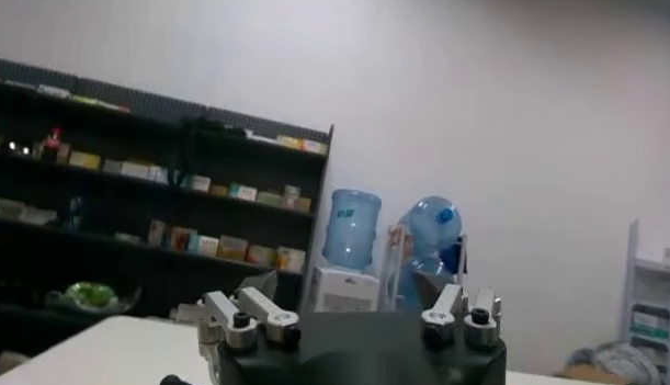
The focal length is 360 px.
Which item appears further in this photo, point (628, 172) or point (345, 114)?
point (628, 172)

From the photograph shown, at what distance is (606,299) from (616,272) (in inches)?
7.56

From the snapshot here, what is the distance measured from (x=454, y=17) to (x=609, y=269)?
1.915 metres

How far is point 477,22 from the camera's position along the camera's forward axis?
7.859 feet

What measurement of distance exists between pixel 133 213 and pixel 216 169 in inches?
20.10

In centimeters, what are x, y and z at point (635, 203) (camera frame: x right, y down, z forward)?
(200.1, 7.3, 242.1)

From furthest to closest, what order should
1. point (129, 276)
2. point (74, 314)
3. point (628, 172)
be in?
1. point (628, 172)
2. point (129, 276)
3. point (74, 314)

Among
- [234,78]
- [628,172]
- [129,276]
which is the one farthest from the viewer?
[628,172]

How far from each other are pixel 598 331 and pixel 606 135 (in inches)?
50.40

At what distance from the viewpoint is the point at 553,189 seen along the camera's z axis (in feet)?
7.688

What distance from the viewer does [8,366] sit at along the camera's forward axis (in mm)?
1584

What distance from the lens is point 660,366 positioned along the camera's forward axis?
2028 millimetres

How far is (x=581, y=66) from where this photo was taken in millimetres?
2475

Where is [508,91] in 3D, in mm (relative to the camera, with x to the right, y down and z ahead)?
(1127, -656, 2370)

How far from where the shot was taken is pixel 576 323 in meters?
2.260

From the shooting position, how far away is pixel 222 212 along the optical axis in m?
2.031

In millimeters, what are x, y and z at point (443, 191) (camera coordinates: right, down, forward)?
(664, -6, 2230)

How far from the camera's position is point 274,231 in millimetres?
2064

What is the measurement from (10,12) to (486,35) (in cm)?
283.1

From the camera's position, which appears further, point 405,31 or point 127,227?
point 405,31

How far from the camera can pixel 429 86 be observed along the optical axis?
229.2 centimetres

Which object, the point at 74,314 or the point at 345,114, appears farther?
the point at 345,114

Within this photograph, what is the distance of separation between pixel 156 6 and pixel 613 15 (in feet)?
9.987
